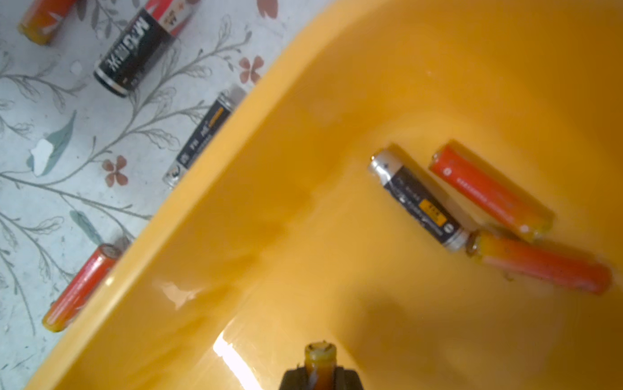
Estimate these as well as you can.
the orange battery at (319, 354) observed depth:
8 centimeters.
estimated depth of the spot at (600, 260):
10 centimeters.
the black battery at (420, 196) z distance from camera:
11 centimeters.
